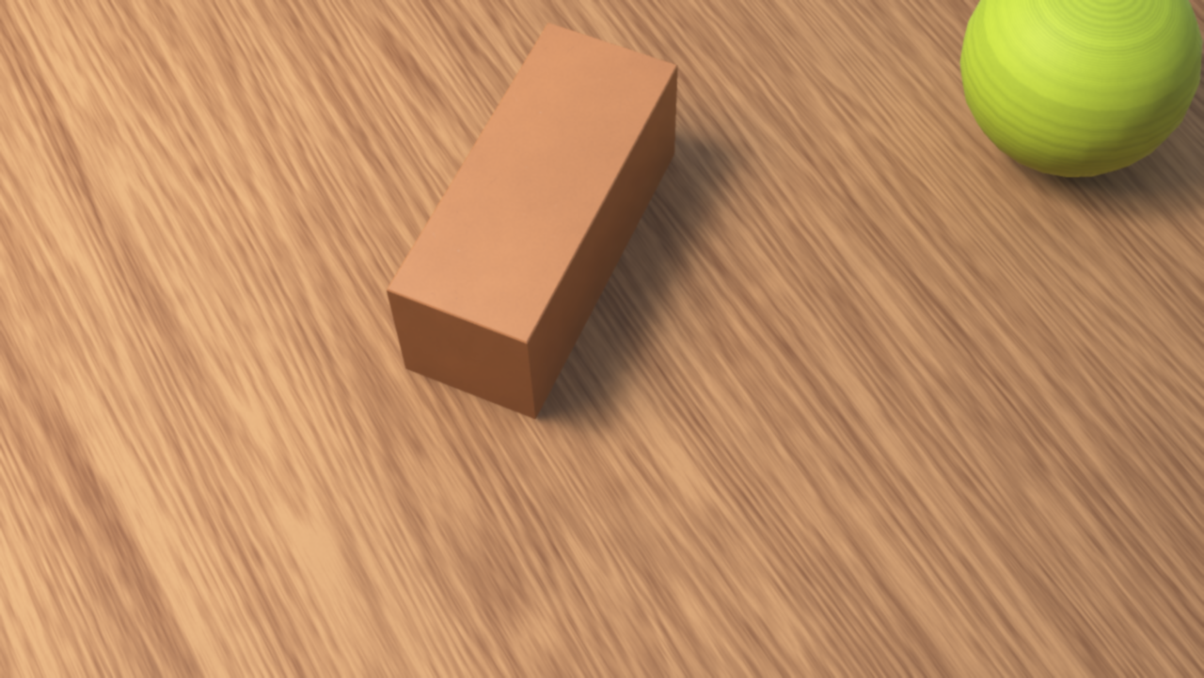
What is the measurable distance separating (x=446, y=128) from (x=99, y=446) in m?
0.154

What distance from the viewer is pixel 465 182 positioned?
46.8 centimetres

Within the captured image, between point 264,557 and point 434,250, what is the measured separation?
0.100m

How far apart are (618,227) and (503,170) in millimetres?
43

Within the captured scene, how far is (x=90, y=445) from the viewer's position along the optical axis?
0.477 m

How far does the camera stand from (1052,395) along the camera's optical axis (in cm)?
48.0

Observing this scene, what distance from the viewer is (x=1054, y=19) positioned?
47.3 cm

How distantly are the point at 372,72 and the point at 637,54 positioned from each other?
0.349 feet

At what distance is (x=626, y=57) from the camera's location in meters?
0.491

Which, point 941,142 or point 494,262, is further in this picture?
point 941,142

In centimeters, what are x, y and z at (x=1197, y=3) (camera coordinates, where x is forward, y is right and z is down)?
(55.9, 20.8, -11.7)

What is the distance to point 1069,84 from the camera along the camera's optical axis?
47.1 centimetres

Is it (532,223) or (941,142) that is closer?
(532,223)

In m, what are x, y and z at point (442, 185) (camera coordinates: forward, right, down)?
(0.524, -0.052, -0.050)

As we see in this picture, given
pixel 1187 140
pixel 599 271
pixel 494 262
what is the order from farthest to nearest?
pixel 1187 140 > pixel 599 271 > pixel 494 262

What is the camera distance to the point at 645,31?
556mm

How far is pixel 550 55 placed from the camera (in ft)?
1.615

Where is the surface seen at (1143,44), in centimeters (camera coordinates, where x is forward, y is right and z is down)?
(46.9, 15.9, -8.6)

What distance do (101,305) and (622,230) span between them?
0.542 feet

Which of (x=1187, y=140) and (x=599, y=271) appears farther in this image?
(x=1187, y=140)

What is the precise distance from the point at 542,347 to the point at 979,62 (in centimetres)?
16.3

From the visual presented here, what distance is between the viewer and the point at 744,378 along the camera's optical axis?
485mm

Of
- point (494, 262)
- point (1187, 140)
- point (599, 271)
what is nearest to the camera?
point (494, 262)
